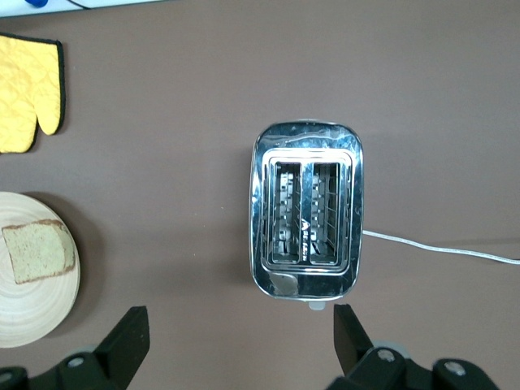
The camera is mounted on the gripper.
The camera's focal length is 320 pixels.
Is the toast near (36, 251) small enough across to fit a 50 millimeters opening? No
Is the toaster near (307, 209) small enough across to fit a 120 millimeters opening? No
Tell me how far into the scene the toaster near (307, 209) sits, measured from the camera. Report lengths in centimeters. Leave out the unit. 42.7
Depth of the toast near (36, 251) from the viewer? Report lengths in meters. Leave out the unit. 0.591
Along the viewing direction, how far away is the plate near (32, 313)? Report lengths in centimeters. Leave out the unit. 62.4
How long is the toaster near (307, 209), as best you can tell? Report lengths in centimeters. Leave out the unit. 24.7
